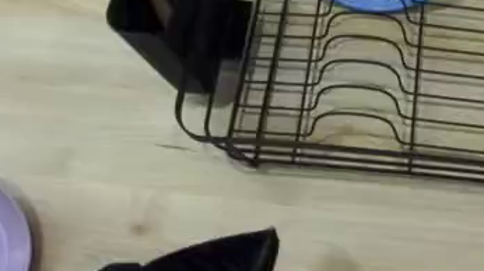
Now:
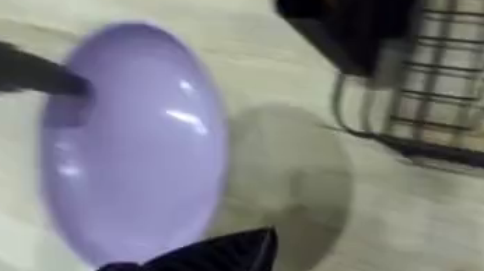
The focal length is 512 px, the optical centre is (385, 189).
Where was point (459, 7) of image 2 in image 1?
[287, 32]
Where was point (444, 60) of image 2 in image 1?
[278, 77]
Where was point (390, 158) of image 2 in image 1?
[235, 170]
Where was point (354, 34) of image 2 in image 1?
[192, 51]
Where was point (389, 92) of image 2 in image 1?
[230, 108]
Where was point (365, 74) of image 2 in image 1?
[206, 91]
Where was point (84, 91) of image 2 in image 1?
out of view
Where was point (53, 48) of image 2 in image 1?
out of view
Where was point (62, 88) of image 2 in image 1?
out of view
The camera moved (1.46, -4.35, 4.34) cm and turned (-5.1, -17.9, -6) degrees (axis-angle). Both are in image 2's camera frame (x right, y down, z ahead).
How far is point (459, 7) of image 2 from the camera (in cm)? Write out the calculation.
Same point in image 1: (287, 32)
Lens distortion: small
Corrected for the turn = (287, 32) rotated by (5.1, 17.9, 6) degrees = (468, -20)
Parallax in y = -20 - 7 = -27 px
Pixels from centre = -20 - 189 = -209 px
Depth = (focal length * move down - pixels from centre * move ahead) / parallax = (512 * (-4.35) - (-209) * 4.34) / (-27) = (-2227.2 - (-907.06)) / (-27) = -1320.14 / (-27) = 48.9 cm
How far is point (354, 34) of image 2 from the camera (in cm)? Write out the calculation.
Same point in image 1: (192, 51)
Lens distortion: small
Corrected for the turn = (192, 51) rotated by (5.1, 17.9, 6) degrees = (374, 0)
Parallax in y = 0 - 34 = -34 px
Pixels from centre = 0 - 189 = -189 px
Depth = (focal length * move down - pixels from centre * move ahead) / parallax = (512 * (-4.35) - (-189) * 4.34) / (-34) = (-2227.2 - (-820.26)) / (-34) = -1406.94 / (-34) = 41.4 cm
